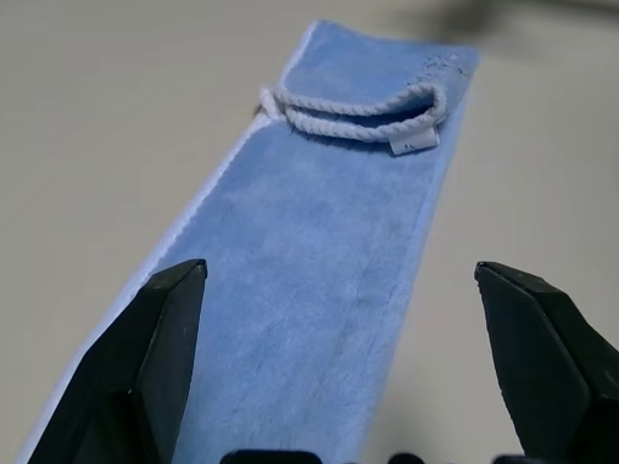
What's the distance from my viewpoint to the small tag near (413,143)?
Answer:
About 26.4 cm.
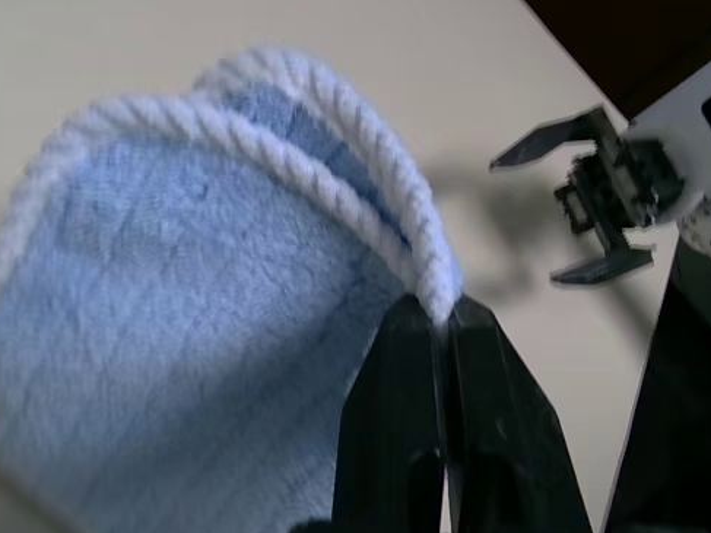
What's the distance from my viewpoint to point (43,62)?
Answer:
About 28.1 cm.
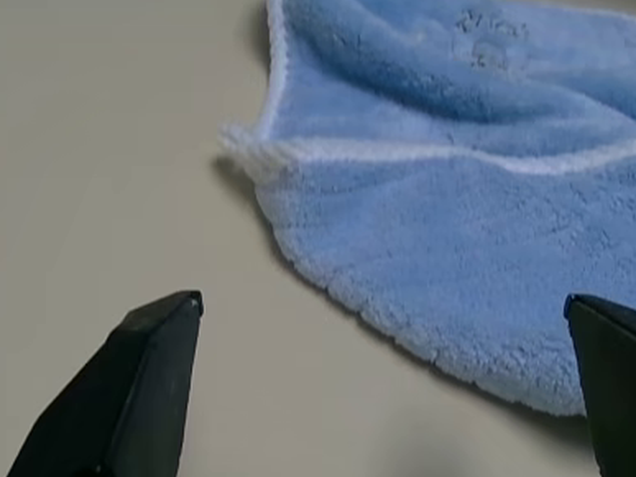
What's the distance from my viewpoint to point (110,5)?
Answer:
About 30.3 cm.
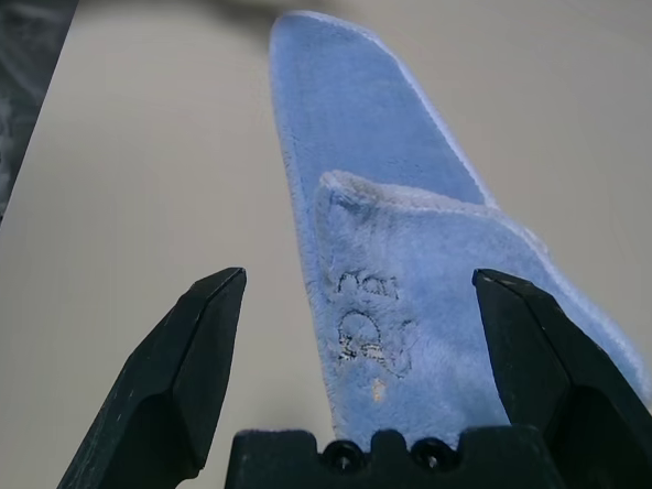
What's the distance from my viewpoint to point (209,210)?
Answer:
About 22.5 cm.
